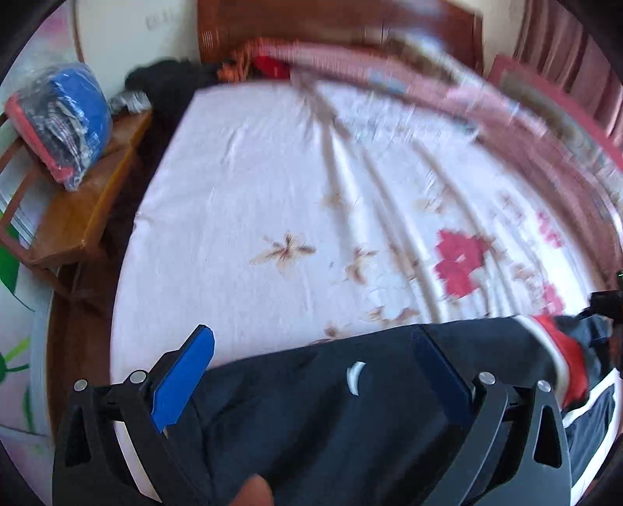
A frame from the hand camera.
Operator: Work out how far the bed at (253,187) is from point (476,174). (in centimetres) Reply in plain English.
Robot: The direct distance between the bed at (253,187) and point (476,174) works out to 42.5 cm.
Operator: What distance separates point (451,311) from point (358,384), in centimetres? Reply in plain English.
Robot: Straight-line distance, point (451,311) to point (358,384): 13.1 cm.
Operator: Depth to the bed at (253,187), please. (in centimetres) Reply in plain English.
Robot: The bed at (253,187) lies at roughly 31.5 cm from the camera.
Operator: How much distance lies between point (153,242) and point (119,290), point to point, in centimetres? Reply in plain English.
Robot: Going straight from point (153,242) to point (119,290) covers 7.8 cm.
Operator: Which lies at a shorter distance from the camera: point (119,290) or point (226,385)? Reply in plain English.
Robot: Measured from the camera, the closer of point (119,290) and point (226,385) is point (226,385).
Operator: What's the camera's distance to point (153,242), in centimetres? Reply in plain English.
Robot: The distance from the camera to point (153,242) is 26.0 cm.
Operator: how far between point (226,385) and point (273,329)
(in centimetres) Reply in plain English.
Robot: From point (226,385) to point (273,329) it is 7.0 cm.
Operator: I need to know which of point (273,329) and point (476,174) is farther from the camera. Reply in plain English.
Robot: Depth comparison of point (273,329) and point (476,174): the farther is point (476,174).
